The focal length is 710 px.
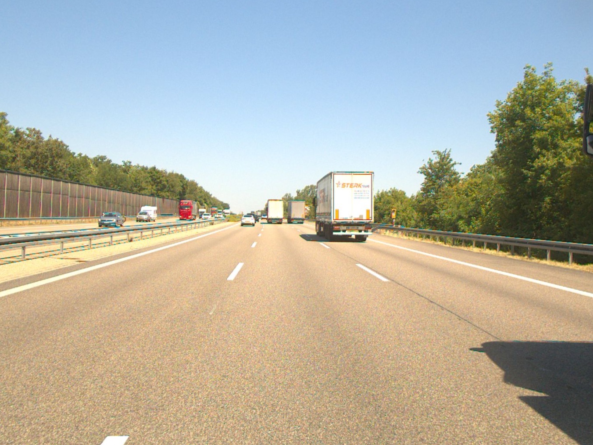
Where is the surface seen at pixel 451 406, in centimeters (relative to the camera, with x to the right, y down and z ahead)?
(125, 141, 572)

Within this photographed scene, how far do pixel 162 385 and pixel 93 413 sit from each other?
950 mm

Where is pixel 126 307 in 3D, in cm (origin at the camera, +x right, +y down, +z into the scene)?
(-276, 131, 1152)

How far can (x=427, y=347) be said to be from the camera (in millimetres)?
8295

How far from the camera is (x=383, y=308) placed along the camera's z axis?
11738mm

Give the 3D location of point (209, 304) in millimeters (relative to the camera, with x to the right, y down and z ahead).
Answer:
(-1475, 1314, 12009)

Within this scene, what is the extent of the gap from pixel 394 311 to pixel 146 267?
1015 centimetres

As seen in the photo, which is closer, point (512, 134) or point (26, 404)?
point (26, 404)

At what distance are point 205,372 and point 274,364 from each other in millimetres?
767

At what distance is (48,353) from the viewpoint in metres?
7.75

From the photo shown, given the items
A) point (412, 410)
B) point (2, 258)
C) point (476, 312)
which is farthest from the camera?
point (2, 258)

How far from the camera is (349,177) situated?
41.4 metres

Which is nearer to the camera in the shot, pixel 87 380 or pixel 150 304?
pixel 87 380

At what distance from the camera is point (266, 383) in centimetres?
640

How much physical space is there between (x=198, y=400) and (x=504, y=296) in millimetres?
9276

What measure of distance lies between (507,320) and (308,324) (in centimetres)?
301

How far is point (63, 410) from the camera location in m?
5.52

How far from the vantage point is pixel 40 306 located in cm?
1145

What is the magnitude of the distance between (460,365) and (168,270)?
13.1 meters

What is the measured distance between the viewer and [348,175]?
41.3m

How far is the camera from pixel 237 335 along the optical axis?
892 centimetres

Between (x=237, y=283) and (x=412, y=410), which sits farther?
(x=237, y=283)

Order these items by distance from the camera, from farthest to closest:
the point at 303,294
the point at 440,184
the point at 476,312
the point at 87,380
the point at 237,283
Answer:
the point at 440,184, the point at 237,283, the point at 303,294, the point at 476,312, the point at 87,380
